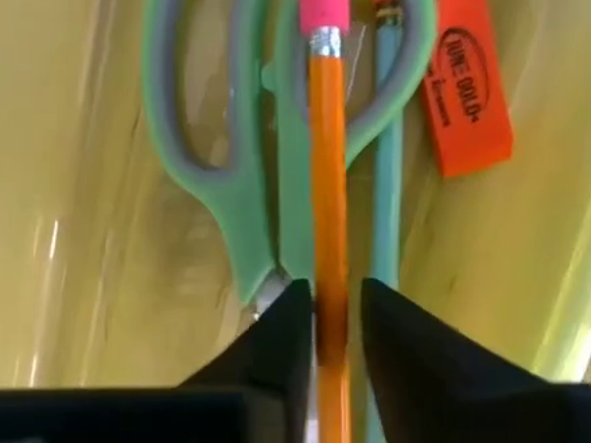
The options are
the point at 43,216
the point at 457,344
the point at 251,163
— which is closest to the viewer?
the point at 457,344

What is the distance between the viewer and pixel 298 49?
105 millimetres

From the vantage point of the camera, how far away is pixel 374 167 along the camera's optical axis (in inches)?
4.60

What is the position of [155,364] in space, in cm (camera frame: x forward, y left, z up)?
(13.9, 4.4, -4.5)

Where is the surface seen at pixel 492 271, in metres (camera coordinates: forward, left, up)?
(0.133, -0.059, -0.015)

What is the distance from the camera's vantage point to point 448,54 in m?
0.114

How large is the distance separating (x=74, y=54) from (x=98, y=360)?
0.305 feet

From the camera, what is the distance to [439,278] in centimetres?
13.3

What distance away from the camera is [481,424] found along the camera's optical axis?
0.167 feet

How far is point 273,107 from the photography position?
113mm

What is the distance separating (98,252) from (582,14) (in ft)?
0.506

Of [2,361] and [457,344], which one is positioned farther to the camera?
[2,361]

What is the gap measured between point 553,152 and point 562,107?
1.3 centimetres

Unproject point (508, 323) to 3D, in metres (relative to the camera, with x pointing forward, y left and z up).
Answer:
(0.135, -0.066, -0.032)

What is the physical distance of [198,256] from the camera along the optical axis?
0.133 meters

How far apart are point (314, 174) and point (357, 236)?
0.107 feet

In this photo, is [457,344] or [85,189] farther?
[85,189]

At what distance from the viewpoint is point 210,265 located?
0.134m

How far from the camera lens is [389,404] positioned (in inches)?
3.29

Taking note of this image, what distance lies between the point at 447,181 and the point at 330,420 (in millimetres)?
74

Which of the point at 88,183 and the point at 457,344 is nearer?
the point at 457,344

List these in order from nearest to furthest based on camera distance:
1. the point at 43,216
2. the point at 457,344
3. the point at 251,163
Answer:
the point at 457,344, the point at 251,163, the point at 43,216

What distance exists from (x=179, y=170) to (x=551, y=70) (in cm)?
10.7
